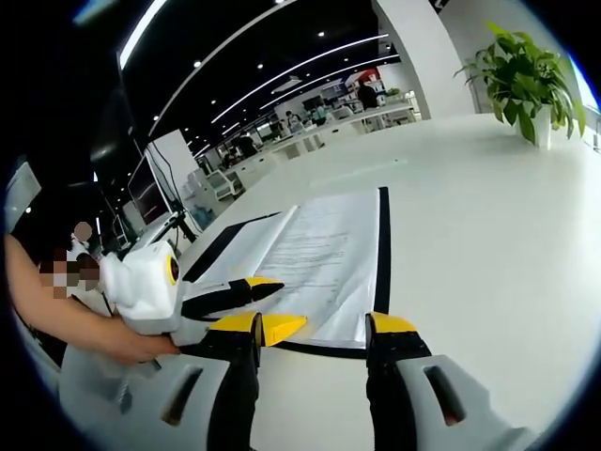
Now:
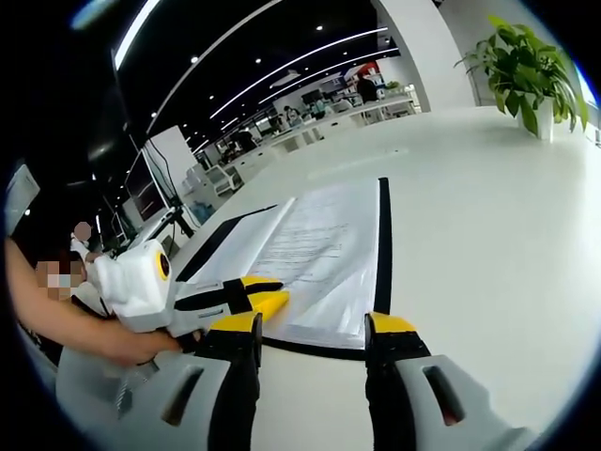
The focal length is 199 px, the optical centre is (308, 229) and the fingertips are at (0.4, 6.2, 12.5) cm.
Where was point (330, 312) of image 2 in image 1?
[333, 314]
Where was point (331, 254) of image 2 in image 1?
[334, 260]
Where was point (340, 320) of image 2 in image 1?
[342, 322]
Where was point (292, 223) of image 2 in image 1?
[295, 230]
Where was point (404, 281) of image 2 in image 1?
[402, 285]
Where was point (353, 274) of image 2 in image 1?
[354, 279]
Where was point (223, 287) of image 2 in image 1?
[229, 288]
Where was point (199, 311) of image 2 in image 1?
[208, 314]
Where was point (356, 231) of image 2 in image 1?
[357, 239]
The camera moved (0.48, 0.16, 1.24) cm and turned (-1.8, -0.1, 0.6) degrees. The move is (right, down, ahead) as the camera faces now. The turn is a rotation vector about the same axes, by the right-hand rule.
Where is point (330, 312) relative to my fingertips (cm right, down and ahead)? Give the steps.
In image 1: (333, 314)
Lens distortion: small
Without the rotation = (333, 314) rotated by (1.8, 0.1, -0.6) degrees = (334, 306)
Parallax in y = 306 - 312 = -6 px, too small to triangulate
Depth: about 16.6 cm
Right of the camera: about 2.0 cm
Down from the camera: about 7.4 cm
From the fingertips = (right, down, depth) - fingertips = (2.0, 7.4, 16.6) - (0.4, 6.2, 12.5) = (1.6, 1.2, 4.1) cm
Between the fingers? no
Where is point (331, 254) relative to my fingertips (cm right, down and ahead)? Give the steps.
In image 1: (334, 260)
Lens distortion: small
Without the rotation = (334, 260) rotated by (1.8, 0.1, -0.6) degrees = (335, 253)
Parallax in x = 335 - 331 = 4 px, too small to triangulate
Depth: about 23.4 cm
Right of the camera = (x - centre x) * depth / focal length = (331 - 308) * 23.4 / 199 = 2.7 cm
Down from the camera = (y - centre y) * depth / focal length = (254 - 229) * 23.4 / 199 = 2.9 cm
From the fingertips = (right, down, depth) - fingertips = (2.7, 2.9, 23.4) - (0.4, 6.2, 12.5) = (2.3, -3.3, 10.9) cm
Between the fingers? no
